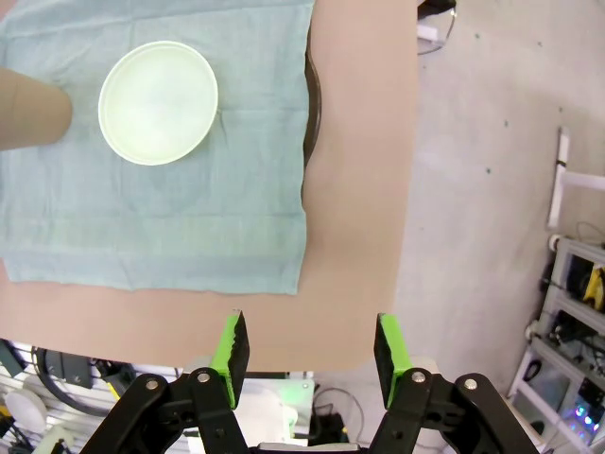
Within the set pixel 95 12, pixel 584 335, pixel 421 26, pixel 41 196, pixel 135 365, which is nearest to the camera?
pixel 95 12

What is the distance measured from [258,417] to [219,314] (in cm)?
24.2

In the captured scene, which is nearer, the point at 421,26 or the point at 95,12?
the point at 95,12

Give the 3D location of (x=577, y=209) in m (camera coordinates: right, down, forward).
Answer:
(1.455, -0.134, 1.412)

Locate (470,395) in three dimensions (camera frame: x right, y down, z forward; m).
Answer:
(0.051, 0.049, 0.089)

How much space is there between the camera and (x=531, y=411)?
1.739 metres

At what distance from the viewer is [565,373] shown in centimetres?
120.0

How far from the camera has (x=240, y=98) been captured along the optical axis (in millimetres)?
325

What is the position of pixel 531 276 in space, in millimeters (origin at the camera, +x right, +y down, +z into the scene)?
(1161, 213, 1472)

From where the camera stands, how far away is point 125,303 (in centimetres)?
36.5

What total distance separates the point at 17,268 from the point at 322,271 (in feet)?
1.317

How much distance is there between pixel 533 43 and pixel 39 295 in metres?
1.916

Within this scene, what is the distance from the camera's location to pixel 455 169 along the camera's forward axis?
4.220ft

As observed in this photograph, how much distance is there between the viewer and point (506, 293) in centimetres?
147.3

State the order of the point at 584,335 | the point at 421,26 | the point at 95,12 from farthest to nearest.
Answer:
the point at 584,335
the point at 421,26
the point at 95,12

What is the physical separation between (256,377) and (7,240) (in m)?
0.450

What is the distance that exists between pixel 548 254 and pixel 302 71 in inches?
67.98

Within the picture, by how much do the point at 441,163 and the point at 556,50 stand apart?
94.8 centimetres

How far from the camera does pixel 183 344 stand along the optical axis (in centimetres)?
38.6

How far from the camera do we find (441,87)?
1.197 m

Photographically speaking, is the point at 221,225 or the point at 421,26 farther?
the point at 421,26

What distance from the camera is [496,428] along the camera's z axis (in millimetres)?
74

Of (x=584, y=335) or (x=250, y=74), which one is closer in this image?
(x=250, y=74)
